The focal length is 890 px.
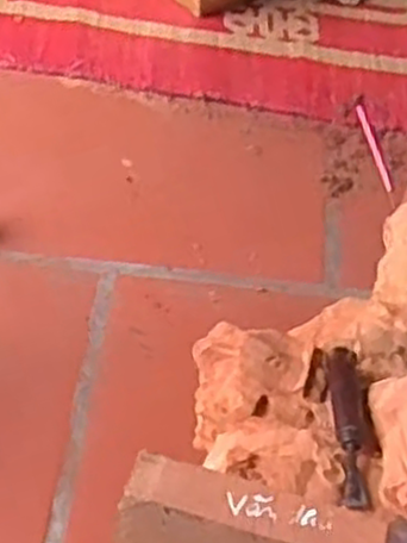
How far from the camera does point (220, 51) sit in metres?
1.30

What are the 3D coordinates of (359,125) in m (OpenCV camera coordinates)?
(0.201, -0.185, 1.198)

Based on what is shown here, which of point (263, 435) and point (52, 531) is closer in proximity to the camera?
point (263, 435)

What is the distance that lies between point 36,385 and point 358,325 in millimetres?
327

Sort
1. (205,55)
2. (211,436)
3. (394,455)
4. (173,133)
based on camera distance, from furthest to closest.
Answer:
1. (205,55)
2. (173,133)
3. (211,436)
4. (394,455)

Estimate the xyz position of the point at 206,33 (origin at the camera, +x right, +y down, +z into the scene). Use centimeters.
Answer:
(0.3, -33.1, 131.7)

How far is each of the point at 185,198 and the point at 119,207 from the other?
0.08 m

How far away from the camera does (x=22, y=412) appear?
870mm

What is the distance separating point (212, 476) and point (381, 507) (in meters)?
0.14

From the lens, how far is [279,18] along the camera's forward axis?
1.35m

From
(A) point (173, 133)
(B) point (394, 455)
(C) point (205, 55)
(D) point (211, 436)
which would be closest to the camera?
(B) point (394, 455)

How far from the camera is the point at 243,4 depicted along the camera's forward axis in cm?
137.2

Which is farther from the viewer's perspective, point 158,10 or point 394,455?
point 158,10

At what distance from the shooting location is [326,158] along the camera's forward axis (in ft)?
3.78

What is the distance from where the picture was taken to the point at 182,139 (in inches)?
45.45

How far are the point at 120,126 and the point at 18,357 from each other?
0.38 metres

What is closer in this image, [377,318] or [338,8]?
[377,318]

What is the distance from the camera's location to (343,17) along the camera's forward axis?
1.37 metres

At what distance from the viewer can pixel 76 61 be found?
1.25 meters

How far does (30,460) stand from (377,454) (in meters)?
0.34

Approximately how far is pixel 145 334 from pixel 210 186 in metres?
0.24

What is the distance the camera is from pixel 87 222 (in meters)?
1.05

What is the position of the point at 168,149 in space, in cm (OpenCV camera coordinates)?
(-4.5, -15.0, 114.4)
